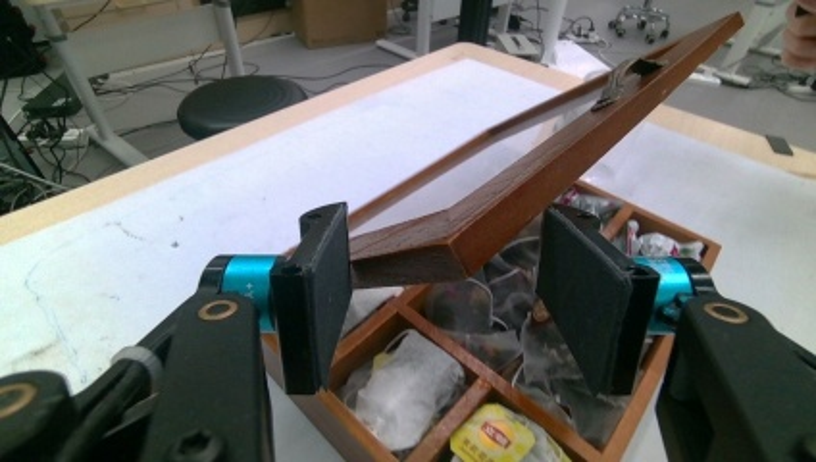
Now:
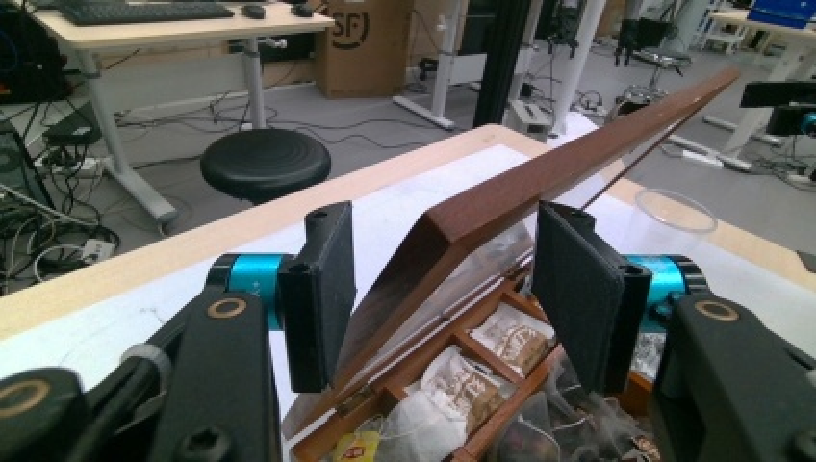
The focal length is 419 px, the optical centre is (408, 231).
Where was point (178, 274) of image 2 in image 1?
[141, 193]
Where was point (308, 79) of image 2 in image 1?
[288, 31]
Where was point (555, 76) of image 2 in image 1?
[541, 4]
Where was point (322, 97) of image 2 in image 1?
[303, 47]
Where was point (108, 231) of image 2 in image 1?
hidden
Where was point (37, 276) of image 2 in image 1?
hidden
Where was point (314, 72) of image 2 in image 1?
[292, 22]
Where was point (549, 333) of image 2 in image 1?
hidden
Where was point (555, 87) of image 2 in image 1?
[542, 16]
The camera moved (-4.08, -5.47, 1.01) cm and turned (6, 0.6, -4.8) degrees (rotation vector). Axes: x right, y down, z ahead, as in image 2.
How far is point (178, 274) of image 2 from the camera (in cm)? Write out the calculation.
In image 1: (141, 193)
Lens distortion: small
Without the rotation = (141, 193) rotated by (-6, -0.6, 4.8) degrees = (139, 214)
Parallax in y = 214 − 274 = -60 px
Pixels from centre = 214 − 231 = -17 px
Depth = (focal length × move down − pixels from centre × move ahead) / parallax = (419 × (-5.47) − (-17) × 1.01) / (-60) = (-2291.93 − (-17.17)) / (-60) = -2274.76 / (-60) = 37.9 cm
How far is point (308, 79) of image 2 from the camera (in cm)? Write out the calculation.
In image 1: (288, 31)
Lens distortion: small
Without the rotation = (288, 31) rotated by (-6, -0.6, 4.8) degrees = (303, 73)
Parallax in y = 73 − 79 = -6 px, too small to triangulate
Estimated depth ≈ 275.7 cm
